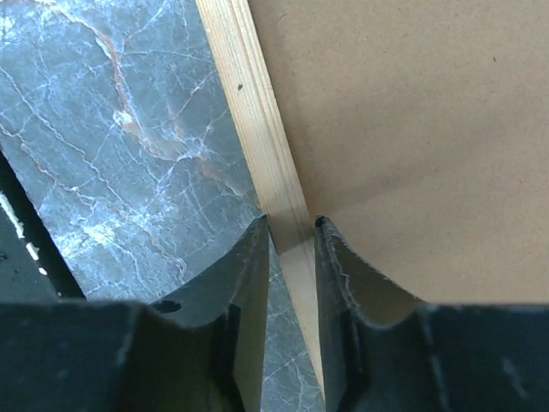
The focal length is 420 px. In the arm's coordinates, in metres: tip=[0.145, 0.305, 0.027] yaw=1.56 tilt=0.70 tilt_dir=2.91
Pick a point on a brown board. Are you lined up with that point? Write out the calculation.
Brown board: pixel (492, 68)
Spot straight below the gripper: (290, 223)
Gap right in the picture ≈ 0.077 m
Gap up in the picture ≈ 0.055 m
Picture right, in the arm's axes = (cos(yaw), sin(yaw)) = (cos(1.56), sin(1.56)) = (0.011, 1.000)
Picture up, in the arm's axes = (-sin(yaw), cos(yaw)) = (-1.000, 0.011)
Move = gap right × picture right + gap up × picture up = 0.077 × (0.011, 1.000) + 0.055 × (-1.000, 0.011) = (-0.054, 0.078) m
New position = tip + move = (0.145, 0.305) + (-0.054, 0.078) = (0.091, 0.383) m
Distance to move = √((-0.054)² + 0.078²) = 0.095 m
Lined up (within 0.02 m)? 0.095 ≥ 0.02, so no
